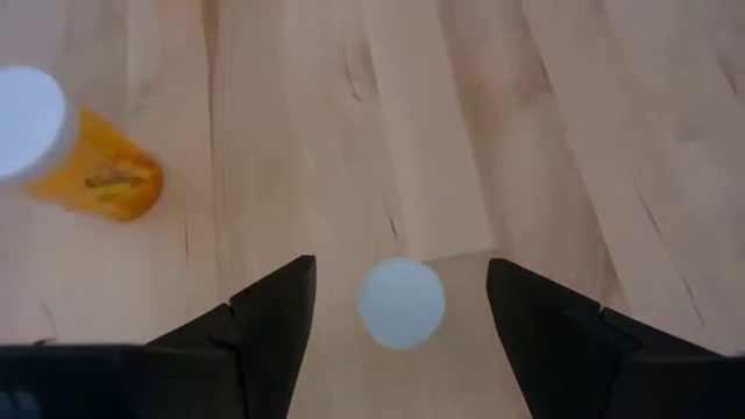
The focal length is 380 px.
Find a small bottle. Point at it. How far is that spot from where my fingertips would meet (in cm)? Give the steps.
Where the fingertips would meet: pixel (410, 279), depth ≈ 11.0 cm
Small bottle: pixel (78, 168), depth ≈ 14.1 cm
Ahead = object depth - fingertip depth = 14.1 - 11.0 = 3.1 cm
Right of the fingertips ≈ -12.3 cm
Down from the fingertips ≈ -3.6 cm
Straight-line distance = sqrt(ahead^2 + right^2 + down^2) = sqrt(3.1^2 + (-12.3)^2 + (-3.6)^2) = 13.2 cm
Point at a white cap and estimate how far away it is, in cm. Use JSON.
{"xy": [37, 112], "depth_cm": 13.0}
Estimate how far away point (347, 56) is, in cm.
21.4
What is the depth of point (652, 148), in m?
0.19
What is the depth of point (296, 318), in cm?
8.6
